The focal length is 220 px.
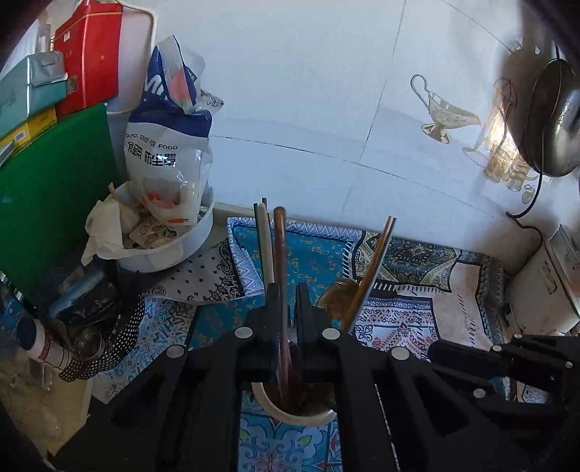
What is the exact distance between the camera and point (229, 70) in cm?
23.1

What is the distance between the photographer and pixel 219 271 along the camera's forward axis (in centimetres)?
33.0

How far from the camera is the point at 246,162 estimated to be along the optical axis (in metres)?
0.327

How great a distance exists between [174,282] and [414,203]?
390 mm

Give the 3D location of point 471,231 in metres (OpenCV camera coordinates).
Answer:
(0.365, -0.005, 0.339)

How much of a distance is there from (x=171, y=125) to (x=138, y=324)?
228 millimetres

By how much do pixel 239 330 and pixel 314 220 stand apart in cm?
31.9

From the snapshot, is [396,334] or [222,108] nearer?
[222,108]

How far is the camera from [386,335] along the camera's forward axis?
0.299m

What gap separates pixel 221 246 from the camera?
1.186 feet

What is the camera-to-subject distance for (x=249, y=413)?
0.644 feet

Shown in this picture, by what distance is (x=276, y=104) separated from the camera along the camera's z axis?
0.261m

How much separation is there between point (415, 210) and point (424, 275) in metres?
0.155

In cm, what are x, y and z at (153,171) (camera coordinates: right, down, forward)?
(-15.5, -7.0, 21.0)

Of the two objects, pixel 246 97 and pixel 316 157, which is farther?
pixel 316 157

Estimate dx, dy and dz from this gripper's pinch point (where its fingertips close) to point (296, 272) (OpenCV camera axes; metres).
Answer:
(0.010, 0.029, 0.231)

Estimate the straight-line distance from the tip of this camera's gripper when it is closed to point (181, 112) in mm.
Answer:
183

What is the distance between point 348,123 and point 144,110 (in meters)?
0.251

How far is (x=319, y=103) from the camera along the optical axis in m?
0.253

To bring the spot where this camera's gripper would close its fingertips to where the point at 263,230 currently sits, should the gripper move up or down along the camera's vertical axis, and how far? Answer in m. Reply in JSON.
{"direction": "up", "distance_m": 0.037}

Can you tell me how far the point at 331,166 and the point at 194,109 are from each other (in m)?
0.209

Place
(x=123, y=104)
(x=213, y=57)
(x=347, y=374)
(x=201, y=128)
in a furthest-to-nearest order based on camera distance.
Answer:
(x=123, y=104) → (x=213, y=57) → (x=201, y=128) → (x=347, y=374)

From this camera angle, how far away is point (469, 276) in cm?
38.6

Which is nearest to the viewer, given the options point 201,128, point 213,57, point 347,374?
point 347,374

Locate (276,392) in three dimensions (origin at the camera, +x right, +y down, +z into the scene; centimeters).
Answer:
(-1.2, 13.6, 15.6)

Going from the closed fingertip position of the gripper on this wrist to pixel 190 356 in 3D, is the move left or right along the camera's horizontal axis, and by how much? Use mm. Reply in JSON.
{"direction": "left", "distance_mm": 36}
